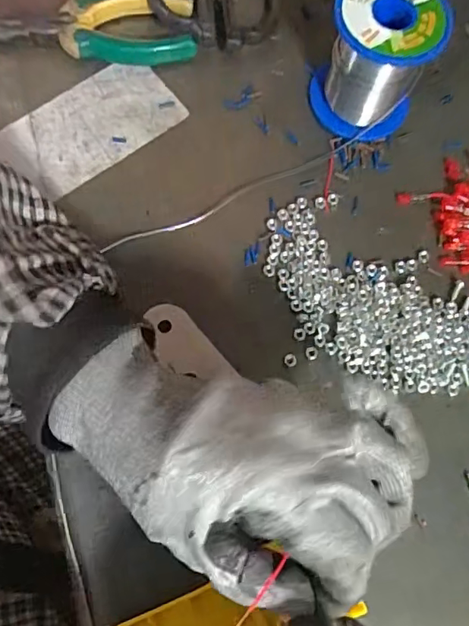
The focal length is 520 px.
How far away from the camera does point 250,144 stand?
1.133 ft

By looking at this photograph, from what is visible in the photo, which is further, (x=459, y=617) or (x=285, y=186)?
(x=285, y=186)

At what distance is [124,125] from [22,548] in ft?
0.939

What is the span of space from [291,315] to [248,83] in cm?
16.1

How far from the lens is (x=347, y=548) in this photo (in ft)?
0.546

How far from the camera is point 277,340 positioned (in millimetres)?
304

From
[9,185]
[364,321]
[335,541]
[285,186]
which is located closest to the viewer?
[335,541]

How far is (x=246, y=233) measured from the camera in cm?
32.8

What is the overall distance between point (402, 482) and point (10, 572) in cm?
25.2

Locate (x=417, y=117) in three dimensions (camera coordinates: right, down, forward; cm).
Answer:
(12.1, -12.7, 36.7)

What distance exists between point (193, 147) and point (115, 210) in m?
0.066

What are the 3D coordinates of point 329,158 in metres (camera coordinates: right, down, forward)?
(0.060, -0.096, 0.346)

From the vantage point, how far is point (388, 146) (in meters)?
0.353

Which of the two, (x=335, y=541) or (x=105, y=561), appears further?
(x=105, y=561)

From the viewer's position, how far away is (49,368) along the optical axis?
0.652ft

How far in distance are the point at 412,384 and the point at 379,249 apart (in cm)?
8.6

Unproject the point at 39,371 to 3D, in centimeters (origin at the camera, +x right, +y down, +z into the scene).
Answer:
(-7.7, 2.3, 20.0)

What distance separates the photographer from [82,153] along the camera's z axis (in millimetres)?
338

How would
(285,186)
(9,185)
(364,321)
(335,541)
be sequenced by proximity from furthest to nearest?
(285,186)
(364,321)
(9,185)
(335,541)

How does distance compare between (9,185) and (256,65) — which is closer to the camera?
(9,185)

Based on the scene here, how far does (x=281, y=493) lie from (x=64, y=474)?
0.158 metres

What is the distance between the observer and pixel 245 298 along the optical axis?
311 mm

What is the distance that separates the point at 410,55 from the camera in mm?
304
